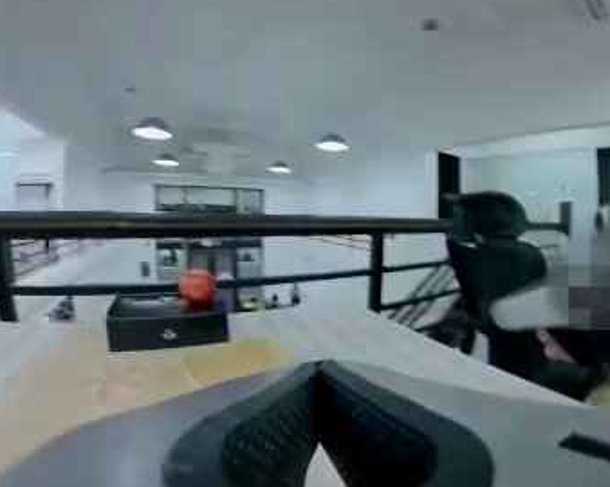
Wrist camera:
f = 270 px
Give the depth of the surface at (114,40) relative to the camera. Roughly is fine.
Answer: 2.63 metres
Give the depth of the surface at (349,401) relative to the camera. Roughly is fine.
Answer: 0.09 metres
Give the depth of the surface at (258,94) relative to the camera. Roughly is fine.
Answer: 4.46 metres
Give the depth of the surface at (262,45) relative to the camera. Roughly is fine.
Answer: 3.29 metres
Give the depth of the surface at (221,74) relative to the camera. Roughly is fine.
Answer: 3.83 metres
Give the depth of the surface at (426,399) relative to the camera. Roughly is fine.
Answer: 0.08 metres
